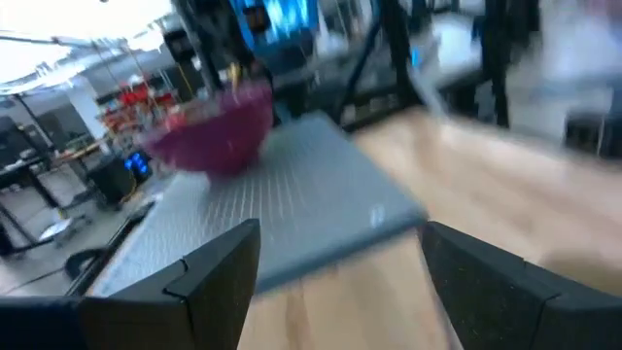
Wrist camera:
1. Compared with the spot at pixel (570,281), is the spot at pixel (25,225) farther from the camera? Write 1 for yes and 0 for no.
1
2. Which lies at a shorter distance from the camera: the spot at pixel (70,215) or the spot at pixel (214,127)? Answer in a sentence.
Pretty sure it's the spot at pixel (214,127).
3. Along the viewing direction, how far away is the spot at pixel (490,317)? Answer in a sentence.
Its depth is about 7.3 cm.
4. Estimate the distance that separates the spot at pixel (490,317) and the spot at pixel (570,281). Tell me briefly.
Somewhere around 1.8 cm.
5. At what distance from the camera does the spot at pixel (426,111) appear? Tell me briefly.
About 73.4 cm from the camera.
